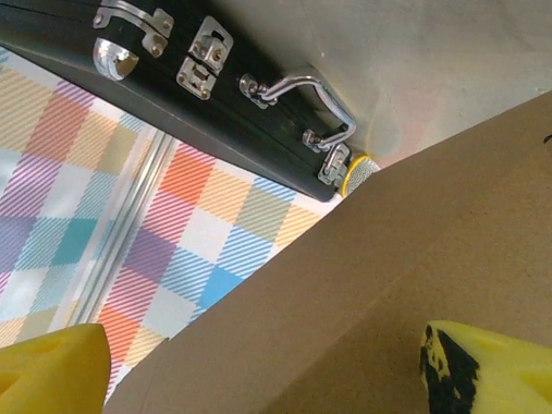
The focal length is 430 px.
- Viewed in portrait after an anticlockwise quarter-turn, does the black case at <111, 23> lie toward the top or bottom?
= bottom
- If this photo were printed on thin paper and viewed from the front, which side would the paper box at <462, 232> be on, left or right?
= right
